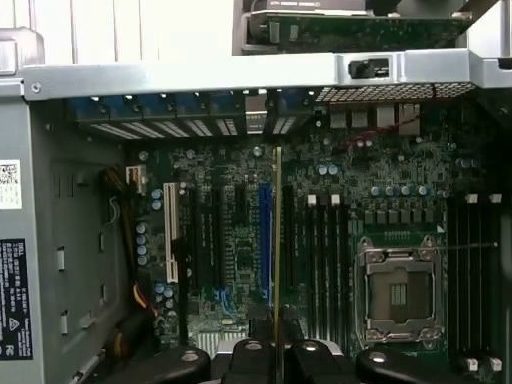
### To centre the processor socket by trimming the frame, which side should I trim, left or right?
left

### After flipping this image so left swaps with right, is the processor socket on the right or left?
left

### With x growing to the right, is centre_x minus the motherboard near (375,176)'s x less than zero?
yes

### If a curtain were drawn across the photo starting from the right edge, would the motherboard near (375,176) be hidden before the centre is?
yes

